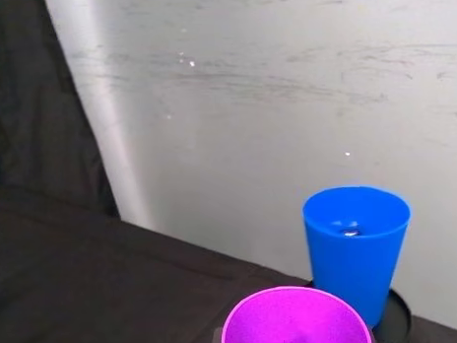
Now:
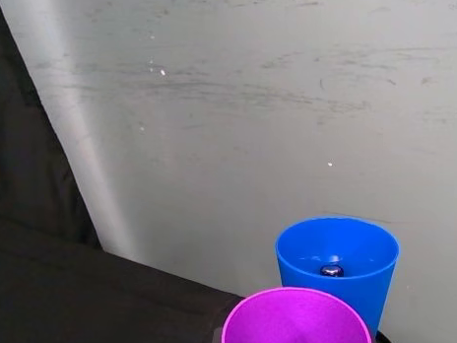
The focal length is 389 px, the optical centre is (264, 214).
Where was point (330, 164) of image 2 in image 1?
[347, 153]
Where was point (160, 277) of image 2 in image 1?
[188, 248]
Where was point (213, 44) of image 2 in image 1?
[241, 38]
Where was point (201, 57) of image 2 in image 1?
[229, 50]
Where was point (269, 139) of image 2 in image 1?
[290, 129]
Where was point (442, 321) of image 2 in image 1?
[449, 308]
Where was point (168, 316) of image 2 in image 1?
[198, 281]
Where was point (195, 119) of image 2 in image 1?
[220, 109]
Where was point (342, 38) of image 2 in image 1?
[363, 35]
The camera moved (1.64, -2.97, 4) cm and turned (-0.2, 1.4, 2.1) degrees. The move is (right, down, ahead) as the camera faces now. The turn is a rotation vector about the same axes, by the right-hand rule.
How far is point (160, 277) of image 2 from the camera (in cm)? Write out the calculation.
Same point in image 1: (188, 248)
Lens distortion: small
With the camera's turn undone = (188, 248) rotated by (0.2, -1.4, -2.1) degrees = (179, 250)
Disparity in y = 250 - 277 = -27 px
Pixels from centre = 250 - 214 = 36 px
Depth = (focal length * move down - pixels from centre * move ahead) / disparity = (389 * (-2.97) - 36 * 4) / (-27) = (-1155.33 - 144) / (-27) = -1299.33 / (-27) = 48.1 cm
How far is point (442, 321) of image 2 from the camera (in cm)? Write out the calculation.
Same point in image 1: (449, 308)
Lens distortion: small
With the camera's turn undone = (449, 308) rotated by (0.2, -1.4, -2.1) degrees = (441, 299)
Disparity in y = 299 - 321 = -22 px
Pixels from centre = 299 - 214 = 85 px
Depth = (focal length * move down - pixels from centre * move ahead) / disparity = (389 * (-2.97) - 85 * 4) / (-22) = (-1155.33 - 340) / (-22) = -1495.33 / (-22) = 68.0 cm
